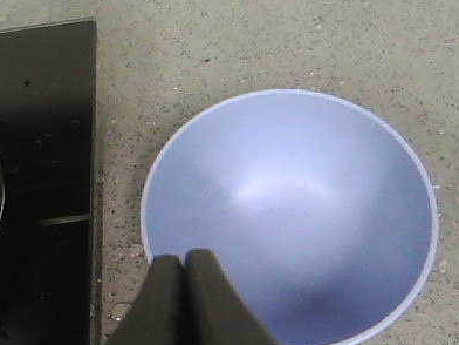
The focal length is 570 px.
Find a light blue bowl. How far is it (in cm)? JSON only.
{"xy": [308, 197], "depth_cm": 36.8}
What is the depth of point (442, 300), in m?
0.331
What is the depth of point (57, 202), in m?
0.396
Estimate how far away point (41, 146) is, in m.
0.425
